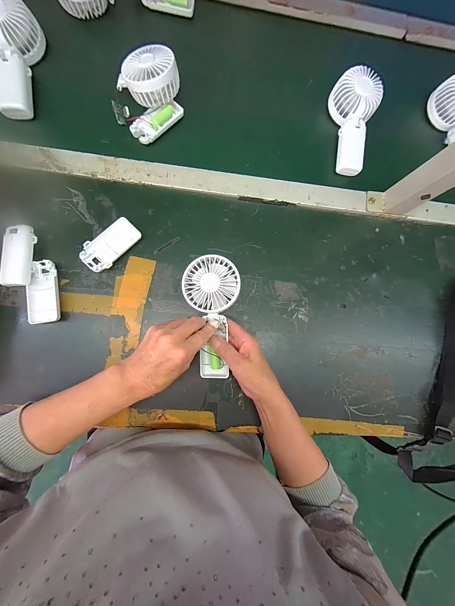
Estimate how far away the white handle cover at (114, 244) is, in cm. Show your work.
Endpoints: (86, 266), (131, 223)
Real size ≈ 10.2 cm
Apparent size = √((131 − 86)² + (266 − 223)²) = 62 px
Focal length ≈ 210 px
Depth = focal length × real size ÷ apparent size = 210 × 10.2 ÷ 62 = 34.5 cm
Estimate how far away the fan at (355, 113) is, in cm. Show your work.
Endpoints: (367, 66), (337, 174)
Real size ≈ 20.7 cm
Apparent size = √((367 − 337)² + (174 − 66)²) = 112 px
Depth = focal length × real size ÷ apparent size = 210 × 20.7 ÷ 112 = 38.8 cm
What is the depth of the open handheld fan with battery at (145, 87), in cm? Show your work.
Endpoints: (147, 45), (147, 145)
Real size ≈ 16.5 cm
Apparent size = 145 − 45 = 100 px
Depth = focal length × real size ÷ apparent size = 210 × 16.5 ÷ 100 = 34.6 cm
